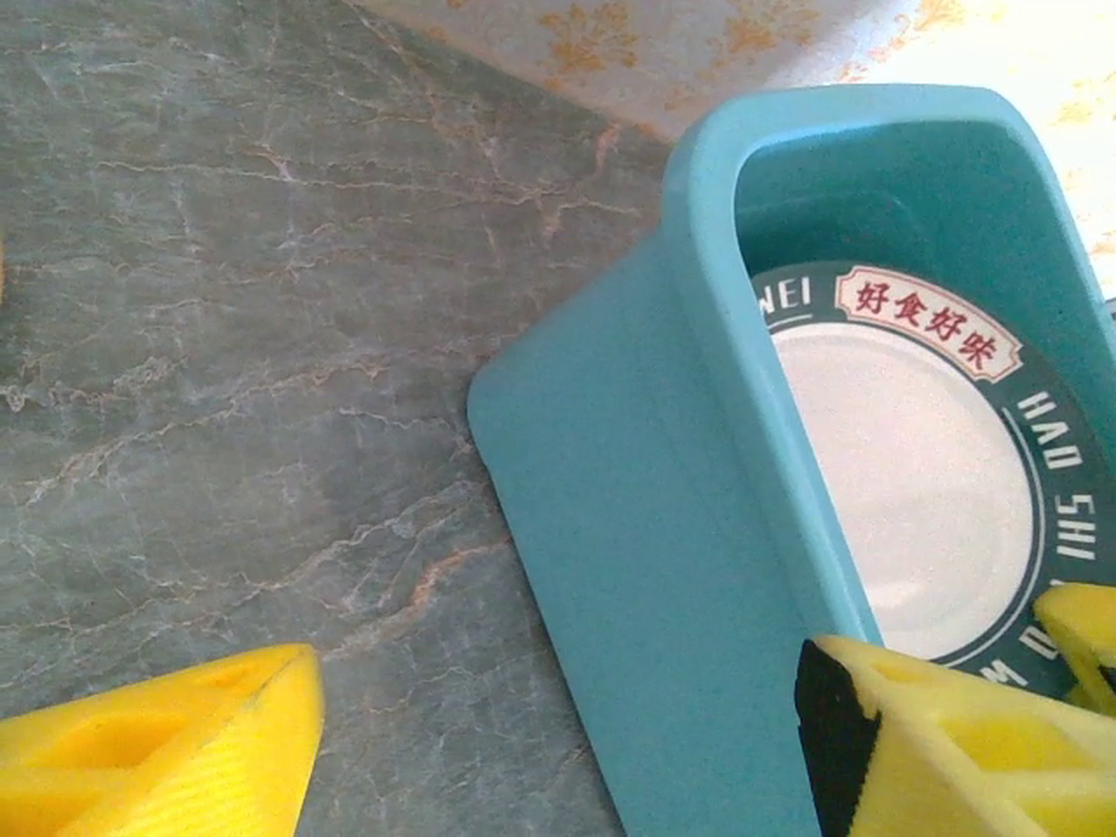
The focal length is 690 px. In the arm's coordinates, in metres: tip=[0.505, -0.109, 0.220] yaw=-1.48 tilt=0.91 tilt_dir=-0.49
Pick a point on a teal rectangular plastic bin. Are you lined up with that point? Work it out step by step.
Teal rectangular plastic bin: at (640, 436)
Spot straight below the gripper: (257, 633)
Offset right in the picture ≈ 0.086 m
Offset up in the picture ≈ 0.060 m
Picture right, in the arm's axes = (cos(yaw), sin(yaw)) = (cos(-1.48), sin(-1.48)) = (0.091, -0.996)
Picture up, in the arm's axes = (-sin(yaw), cos(yaw)) = (0.996, 0.091)
Move = offset right · picture right + offset up · picture up = 0.086 · (0.091, -0.996) + 0.060 · (0.996, 0.091) = (0.068, -0.080) m
Target = tip + move = (0.505, -0.109) + (0.068, -0.080) = (0.573, -0.189) m
Length of the move = √(0.068² + (-0.080)²) = 0.105 m
Lined up (within 0.02 m)? 0.105 ≥ 0.02, so no
